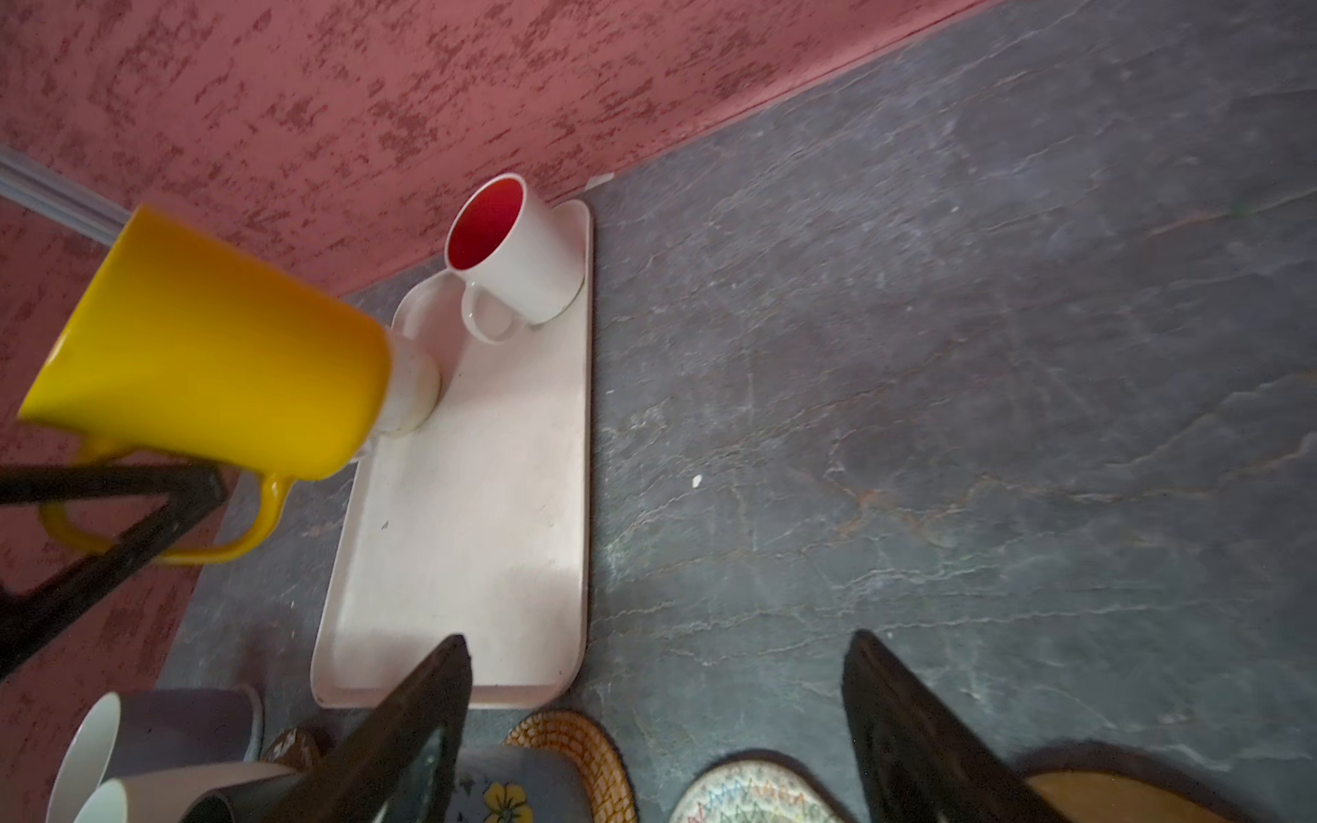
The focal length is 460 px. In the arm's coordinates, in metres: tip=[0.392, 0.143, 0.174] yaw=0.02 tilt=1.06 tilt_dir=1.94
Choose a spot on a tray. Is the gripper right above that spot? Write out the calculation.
Tray: pixel (464, 544)
Spot straight below the gripper: (824, 663)
Gap right in the picture ≈ -0.252 m
Gap up in the picture ≈ 0.079 m
Picture right, in the arm's axes = (cos(yaw), sin(yaw)) = (cos(0.02), sin(0.02)) = (1.000, 0.020)
Picture up, in the arm's axes = (-sin(yaw), cos(yaw)) = (-0.020, 1.000)
Move = gap right · picture right + gap up · picture up = -0.252 · (1.000, 0.020) + 0.079 · (-0.020, 1.000) = (-0.254, 0.074) m
Goal = tip + move = (0.392, 0.143) + (-0.254, 0.074) = (0.138, 0.217) m
Length of the move = √((-0.254)² + 0.074²) = 0.265 m
Lined up (within 0.02 m)? 0.265 ≥ 0.02, so no
